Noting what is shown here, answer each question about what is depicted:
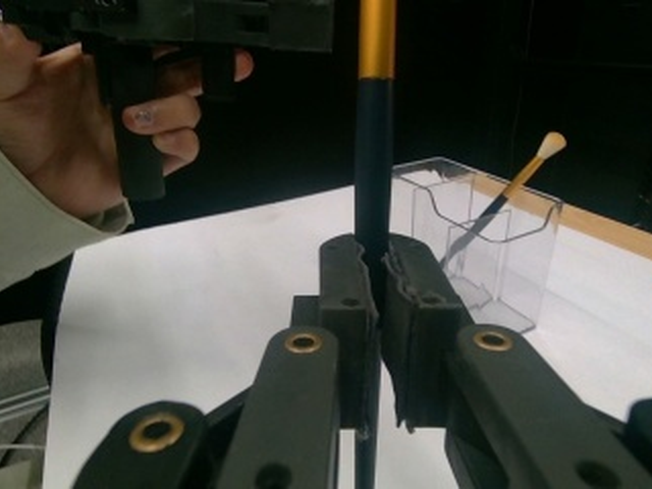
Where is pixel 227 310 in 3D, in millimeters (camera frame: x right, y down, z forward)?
(-83, 55, 372)

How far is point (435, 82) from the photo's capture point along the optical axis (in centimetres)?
131.4

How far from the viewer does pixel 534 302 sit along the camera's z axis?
31.7 centimetres

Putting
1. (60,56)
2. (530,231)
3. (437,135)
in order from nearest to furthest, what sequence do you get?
(60,56), (530,231), (437,135)

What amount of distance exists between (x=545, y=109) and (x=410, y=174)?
1.31 metres

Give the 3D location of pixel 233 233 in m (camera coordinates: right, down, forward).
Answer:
(-0.105, -0.013, 0.504)

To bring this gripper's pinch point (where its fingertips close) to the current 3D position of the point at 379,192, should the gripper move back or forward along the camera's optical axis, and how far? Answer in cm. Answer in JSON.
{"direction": "back", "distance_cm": 2.9}

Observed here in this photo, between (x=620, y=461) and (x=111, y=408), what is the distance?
303 millimetres

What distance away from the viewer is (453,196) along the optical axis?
13.96 inches

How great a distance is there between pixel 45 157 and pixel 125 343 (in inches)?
6.09

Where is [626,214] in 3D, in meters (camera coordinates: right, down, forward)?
(1.029, -0.102, 1.494)

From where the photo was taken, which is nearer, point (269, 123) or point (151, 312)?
point (151, 312)

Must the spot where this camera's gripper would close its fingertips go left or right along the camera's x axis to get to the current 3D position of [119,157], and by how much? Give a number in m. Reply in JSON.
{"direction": "left", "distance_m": 0.127}

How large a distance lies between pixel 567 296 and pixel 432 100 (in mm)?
1087

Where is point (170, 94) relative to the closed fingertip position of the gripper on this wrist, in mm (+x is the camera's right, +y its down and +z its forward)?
(-94, -87, 127)

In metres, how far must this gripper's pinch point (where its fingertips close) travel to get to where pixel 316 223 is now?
0.41

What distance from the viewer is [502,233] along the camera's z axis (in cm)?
33.3

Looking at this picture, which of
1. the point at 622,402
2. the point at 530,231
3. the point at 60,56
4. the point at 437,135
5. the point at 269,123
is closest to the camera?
the point at 60,56

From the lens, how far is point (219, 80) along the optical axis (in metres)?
0.23

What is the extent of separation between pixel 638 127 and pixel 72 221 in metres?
1.64

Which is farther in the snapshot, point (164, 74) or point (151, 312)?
point (151, 312)

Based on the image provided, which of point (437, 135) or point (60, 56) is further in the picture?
point (437, 135)

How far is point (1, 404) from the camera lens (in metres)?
1.10

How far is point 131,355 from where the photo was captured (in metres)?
0.33

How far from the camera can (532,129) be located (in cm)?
148.2

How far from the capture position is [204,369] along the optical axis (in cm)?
30.9

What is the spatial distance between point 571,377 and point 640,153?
1.46m
